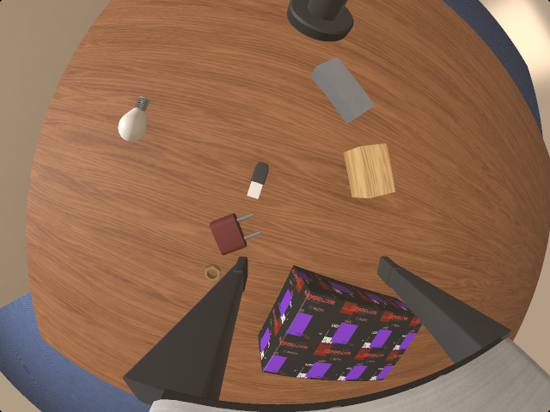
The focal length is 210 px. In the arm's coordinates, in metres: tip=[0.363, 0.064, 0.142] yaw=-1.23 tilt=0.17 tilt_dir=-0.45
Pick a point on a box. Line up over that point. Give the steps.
Box: pixel (333, 330)
Spot straight below the gripper: (294, 243)
Offset right in the picture ≈ 0.028 m
Offset up in the picture ≈ -0.070 m
Picture right, in the arm's axes = (cos(yaw), sin(yaw)) = (cos(-1.23), sin(-1.23)) = (0.334, -0.942)
Picture up, in the arm's axes = (-sin(yaw), cos(yaw)) = (0.942, 0.334)
Move = offset right × picture right + offset up × picture up = 0.028 × (0.334, -0.942) + (-0.070) × (0.942, 0.334) = (-0.057, -0.050) m
New position = tip + move = (0.363, 0.064) + (-0.057, -0.050) = (0.306, 0.014) m
Length of the move = √((-0.057)² + (-0.050)²) = 0.076 m
Lined up already (within 0.02 m)? 0.076 ≥ 0.02, so no
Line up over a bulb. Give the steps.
Bulb: pixel (134, 121)
Spot straight below the gripper: (294, 243)
Offset right in the picture ≈ -0.168 m
Offset up in the picture ≈ 0.120 m
Picture right, in the arm's axes = (cos(yaw), sin(yaw)) = (cos(-1.23), sin(-1.23)) = (0.334, -0.942)
Picture up, in the arm's axes = (-sin(yaw), cos(yaw)) = (0.942, 0.334)
Move = offset right × picture right + offset up × picture up = -0.168 × (0.334, -0.942) + 0.120 × (0.942, 0.334) = (0.057, 0.198) m
New position = tip + move = (0.363, 0.064) + (0.057, 0.198) = (0.420, 0.262) m
Length of the move = √(0.057² + 0.198²) = 0.206 m
Lined up already (within 0.02 m)? 0.206 ≥ 0.02, so no
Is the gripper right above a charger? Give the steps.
Charger: pixel (230, 233)
Spot straight below the gripper: (294, 243)
Offset right in the picture ≈ -0.065 m
Offset up in the picture ≈ 0.015 m
Picture right, in the arm's axes = (cos(yaw), sin(yaw)) = (cos(-1.23), sin(-1.23)) = (0.334, -0.942)
Picture up, in the arm's axes = (-sin(yaw), cos(yaw)) = (0.942, 0.334)
Move = offset right × picture right + offset up × picture up = -0.065 × (0.334, -0.942) + 0.015 × (0.942, 0.334) = (-0.008, 0.066) m
New position = tip + move = (0.363, 0.064) + (-0.008, 0.066) = (0.355, 0.130) m
Length of the move = √((-0.008)² + 0.066²) = 0.066 m
Lined up (within 0.02 m)? 0.066 ≥ 0.02, so no
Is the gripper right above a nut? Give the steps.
Nut: pixel (210, 276)
Spot straight below the gripper: (294, 243)
Offset right in the picture ≈ -0.089 m
Offset up in the picture ≈ -0.038 m
Picture right, in the arm's axes = (cos(yaw), sin(yaw)) = (cos(-1.23), sin(-1.23)) = (0.334, -0.942)
Picture up, in the arm's axes = (-sin(yaw), cos(yaw)) = (0.942, 0.334)
Move = offset right × picture right + offset up × picture up = -0.089 × (0.334, -0.942) + (-0.038) × (0.942, 0.334) = (-0.066, 0.071) m
New position = tip + move = (0.363, 0.064) + (-0.066, 0.071) = (0.297, 0.135) m
Length of the move = √((-0.066)² + 0.071²) = 0.097 m
Lined up (within 0.02 m)? 0.097 ≥ 0.02, so no
